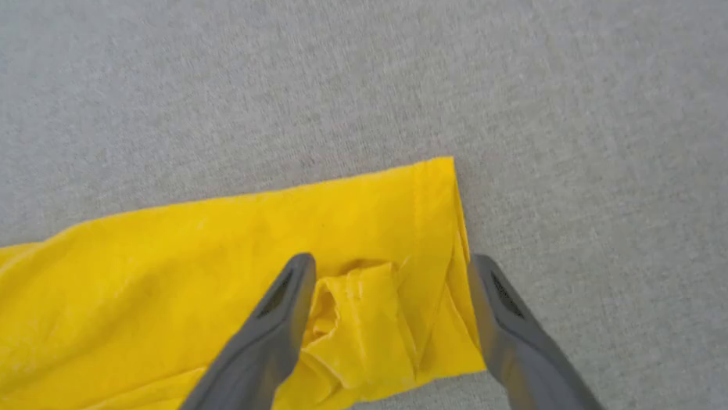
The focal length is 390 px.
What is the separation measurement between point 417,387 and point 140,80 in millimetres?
209

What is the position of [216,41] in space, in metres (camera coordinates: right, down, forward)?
(-0.076, -0.085, 0.207)

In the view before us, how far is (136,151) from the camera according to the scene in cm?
20.3

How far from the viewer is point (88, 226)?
0.18m

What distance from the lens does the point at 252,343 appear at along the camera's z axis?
0.08 meters

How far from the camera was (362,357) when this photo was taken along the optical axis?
0.447 feet

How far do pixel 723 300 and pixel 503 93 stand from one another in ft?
0.39

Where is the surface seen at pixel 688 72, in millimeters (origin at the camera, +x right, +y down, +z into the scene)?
(136, -56, 150)

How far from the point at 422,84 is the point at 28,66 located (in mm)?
244

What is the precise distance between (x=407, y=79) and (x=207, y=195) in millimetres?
108

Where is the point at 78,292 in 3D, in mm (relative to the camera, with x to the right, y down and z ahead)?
(-125, 38, 174)

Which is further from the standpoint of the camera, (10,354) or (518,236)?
(10,354)

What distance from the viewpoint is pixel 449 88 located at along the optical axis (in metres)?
0.17

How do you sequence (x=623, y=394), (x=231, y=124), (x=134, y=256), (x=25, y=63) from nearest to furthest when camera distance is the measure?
1. (x=623, y=394)
2. (x=134, y=256)
3. (x=231, y=124)
4. (x=25, y=63)

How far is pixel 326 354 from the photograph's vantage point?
0.14 meters

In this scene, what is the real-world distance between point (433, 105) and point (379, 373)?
4.46 inches

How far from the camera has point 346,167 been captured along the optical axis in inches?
6.85

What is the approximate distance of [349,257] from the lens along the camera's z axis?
149 mm

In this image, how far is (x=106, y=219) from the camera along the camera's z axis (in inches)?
7.04

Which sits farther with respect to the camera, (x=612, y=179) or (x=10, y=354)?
(x=10, y=354)

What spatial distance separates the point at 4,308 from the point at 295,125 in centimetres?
15.9

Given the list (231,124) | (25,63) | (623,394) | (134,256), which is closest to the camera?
(623,394)

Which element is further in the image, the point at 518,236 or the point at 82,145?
the point at 82,145
